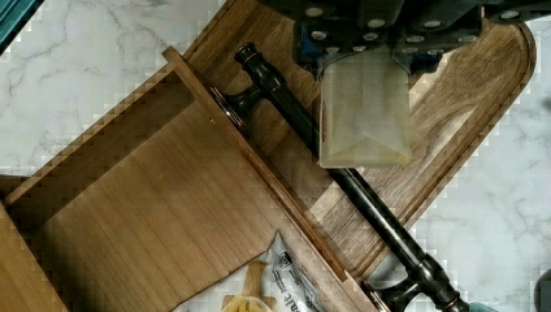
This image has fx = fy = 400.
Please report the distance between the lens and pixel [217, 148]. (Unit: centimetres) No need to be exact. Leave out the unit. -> 44
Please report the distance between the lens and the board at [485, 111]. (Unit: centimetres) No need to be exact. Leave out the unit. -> 42
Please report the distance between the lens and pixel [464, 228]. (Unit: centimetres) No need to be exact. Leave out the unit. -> 42
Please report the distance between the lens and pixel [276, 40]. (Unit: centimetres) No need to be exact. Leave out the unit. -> 45
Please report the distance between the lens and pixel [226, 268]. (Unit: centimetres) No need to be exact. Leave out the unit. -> 42
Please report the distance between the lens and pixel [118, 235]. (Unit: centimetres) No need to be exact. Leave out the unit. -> 44
